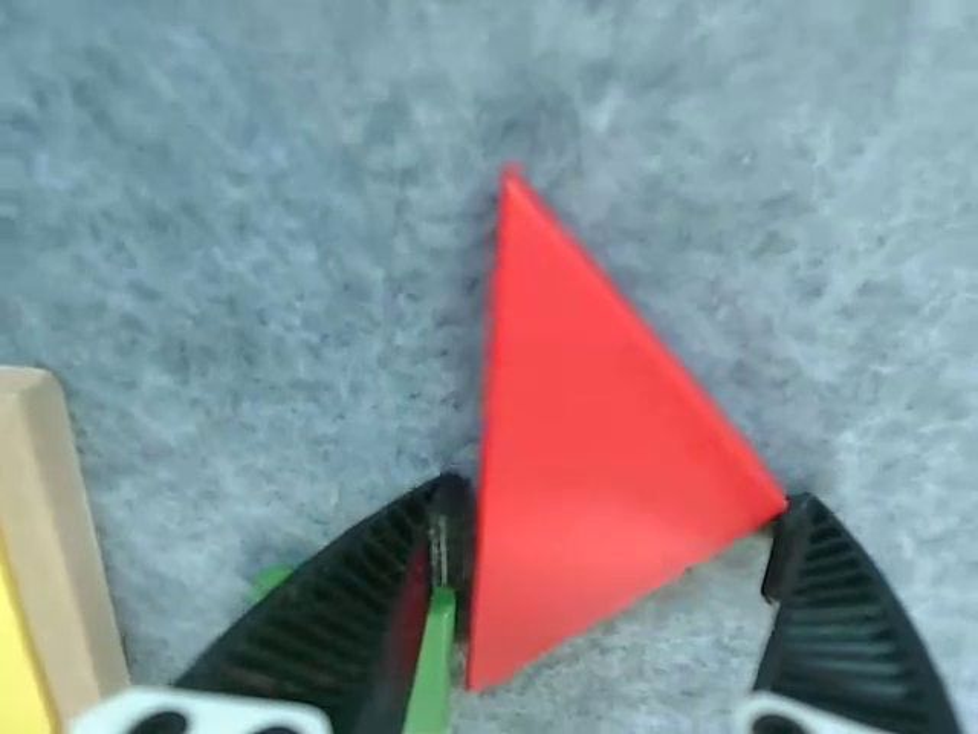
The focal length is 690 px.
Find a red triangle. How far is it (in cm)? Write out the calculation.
Position in the image: (619, 480)
Opposite edges: (485, 429), (750, 449)
Apparent size = sqrt((750 - 485)**2 + (449 - 429)**2) = 266 px
Actual size ~ 4.1 cm
Distance = focal length * actual size / apparent size = 690 * 4.1 / 266 = 10.6 cm
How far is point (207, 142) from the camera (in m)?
0.09
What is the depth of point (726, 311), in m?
0.10
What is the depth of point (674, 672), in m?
0.13
